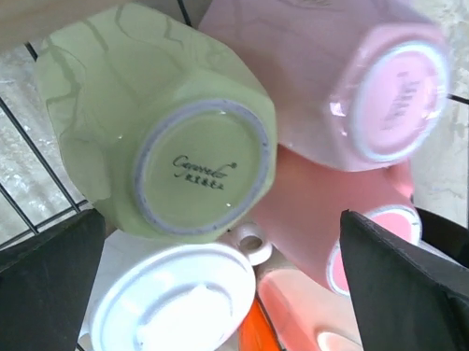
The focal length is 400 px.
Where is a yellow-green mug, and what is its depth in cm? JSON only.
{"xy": [160, 105], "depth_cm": 11.3}
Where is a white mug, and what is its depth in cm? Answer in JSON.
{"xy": [173, 290], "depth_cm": 22.9}
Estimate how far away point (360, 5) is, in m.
0.15
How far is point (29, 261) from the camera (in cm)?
9.5
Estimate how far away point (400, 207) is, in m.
0.19
